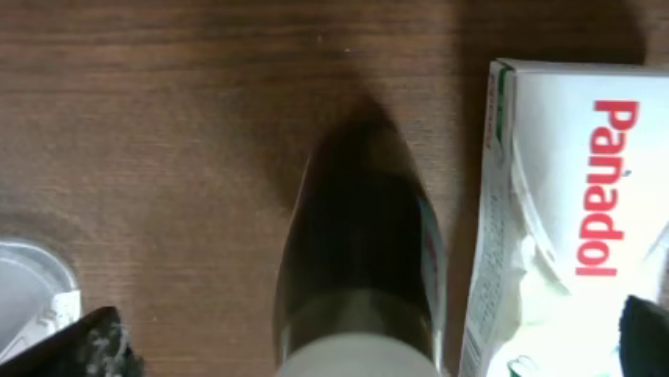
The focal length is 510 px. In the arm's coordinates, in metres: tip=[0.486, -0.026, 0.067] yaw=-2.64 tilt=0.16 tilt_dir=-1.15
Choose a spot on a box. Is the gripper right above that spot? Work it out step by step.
Box: pixel (594, 127)
Going straight down, the gripper lands at: (349, 197)
Offset right in the image ≈ 0.060 m
Offset up in the image ≈ 0.031 m
Image right, in the arm's axes = (cos(yaw), sin(yaw)) = (cos(-2.64), sin(-2.64)) = (-0.877, -0.481)
Image up, in the arm's axes = (-sin(yaw), cos(yaw)) = (0.481, -0.877)
Move = offset right · image right + offset up · image up = 0.060 · (-0.877, -0.481) + 0.031 · (0.481, -0.877) = (-0.038, -0.056) m
Target = tip + move = (0.486, -0.026) + (-0.038, -0.056) = (0.448, -0.082) m
Distance to move = √((-0.038)² + (-0.056)²) = 0.068 m
Lined up (within 0.02 m)? 0.068 ≥ 0.02, so no
